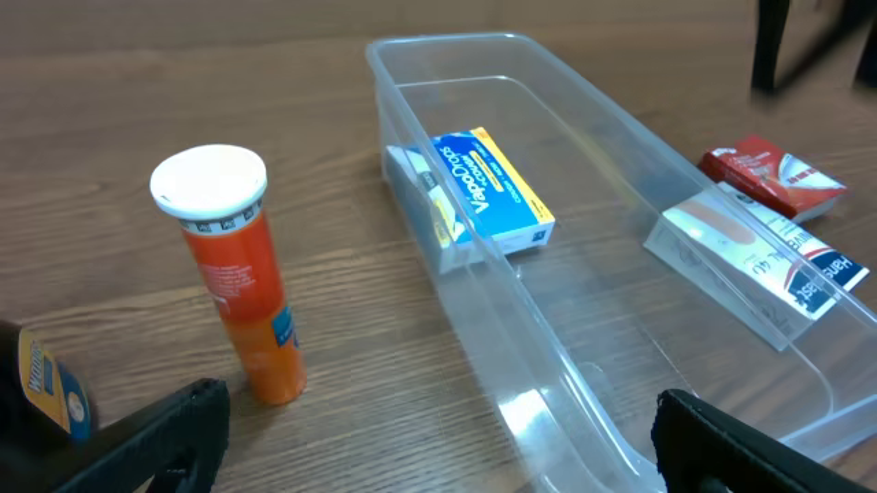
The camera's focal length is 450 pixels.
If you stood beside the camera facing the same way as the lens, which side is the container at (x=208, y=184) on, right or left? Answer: left
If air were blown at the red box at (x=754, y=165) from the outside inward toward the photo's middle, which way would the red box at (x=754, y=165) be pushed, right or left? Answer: left
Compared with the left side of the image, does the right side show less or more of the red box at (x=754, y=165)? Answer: more
